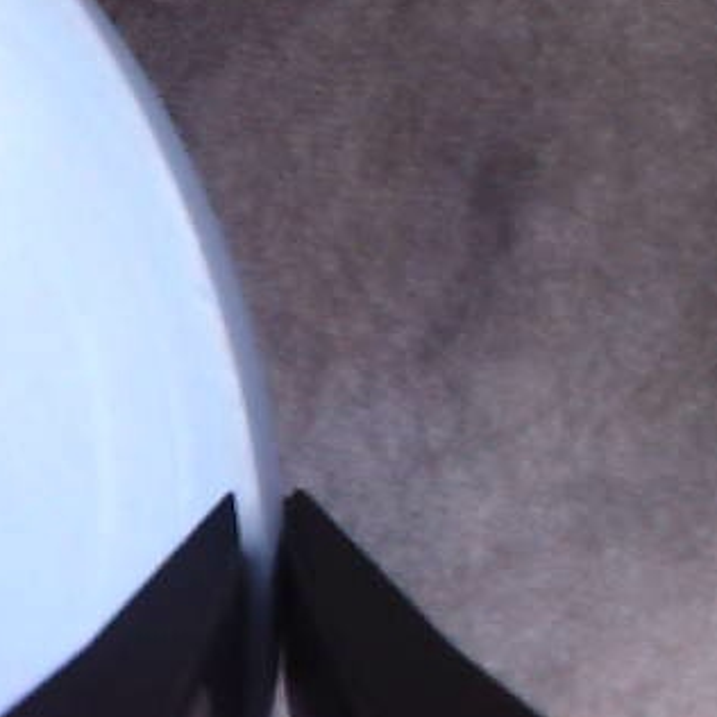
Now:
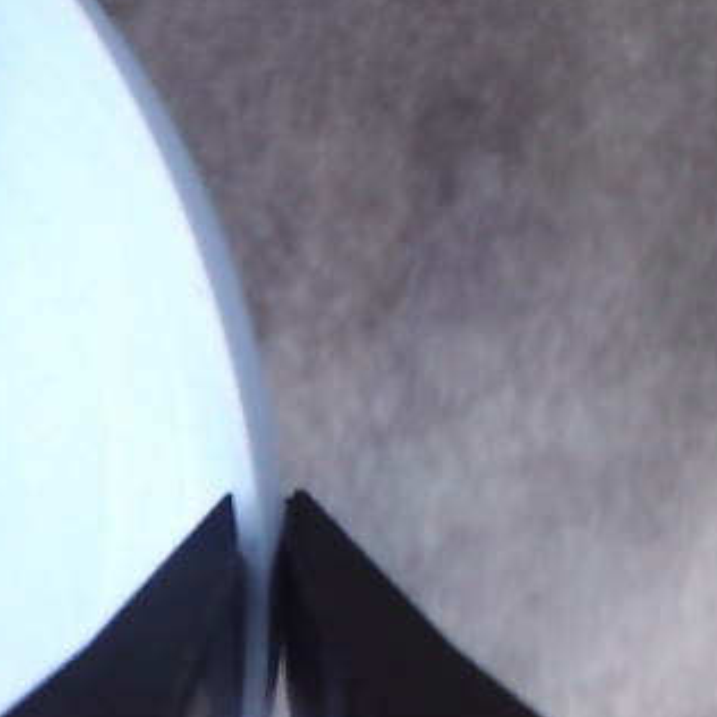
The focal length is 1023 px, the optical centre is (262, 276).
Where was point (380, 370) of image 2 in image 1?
[435, 399]
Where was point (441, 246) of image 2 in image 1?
[497, 287]
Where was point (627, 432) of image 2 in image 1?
[666, 459]
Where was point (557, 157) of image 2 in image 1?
[607, 211]
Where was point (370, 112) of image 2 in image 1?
[436, 165]
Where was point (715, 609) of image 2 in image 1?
out of view
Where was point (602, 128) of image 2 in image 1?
[650, 186]
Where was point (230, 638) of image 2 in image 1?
on the gripper
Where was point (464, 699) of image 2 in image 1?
on the gripper
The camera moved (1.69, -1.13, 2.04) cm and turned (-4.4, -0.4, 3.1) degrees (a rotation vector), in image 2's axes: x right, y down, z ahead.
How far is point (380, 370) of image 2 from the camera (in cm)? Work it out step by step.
In image 1: (435, 399)
Lens distortion: small
Corrected for the turn = (435, 399) rotated by (4.4, 0.4, -3.1) degrees = (446, 310)
Disparity in x = 446 - 380 = 66 px
Pixels from centre = 446 - 262 = 184 px
Depth = (focal length · move right - pixels from centre · move ahead) / disparity = (1023 · 1.69 - 184 · 2.04) / 66 = (1728.87 - 375.36) / 66 = 1353.51 / 66 = 20.5 cm
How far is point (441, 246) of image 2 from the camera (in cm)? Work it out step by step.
In image 1: (497, 287)
Lens distortion: small
Corrected for the turn = (497, 287) rotated by (4.4, 0.4, -3.1) degrees = (503, 195)
Disparity in x = 503 - 441 = 62 px
Pixels from centre = 503 - 262 = 241 px
Depth = (focal length · move right - pixels from centre · move ahead) / disparity = (1023 · 1.69 - 241 · 2.04) / 62 = (1728.87 - 491.64) / 62 = 1237.23 / 62 = 20.0 cm
